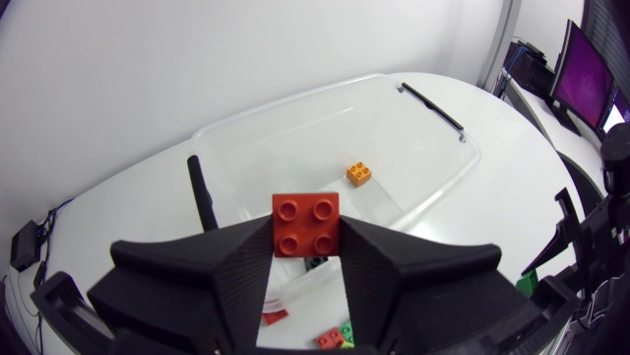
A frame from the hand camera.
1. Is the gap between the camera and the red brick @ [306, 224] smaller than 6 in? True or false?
true
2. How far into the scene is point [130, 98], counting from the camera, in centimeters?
34.1 cm
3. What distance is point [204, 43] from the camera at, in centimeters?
36.3 cm
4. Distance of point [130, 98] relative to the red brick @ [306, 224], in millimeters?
462 mm
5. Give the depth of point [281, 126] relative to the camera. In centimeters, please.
26.4 cm
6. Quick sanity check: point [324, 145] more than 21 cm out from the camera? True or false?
true
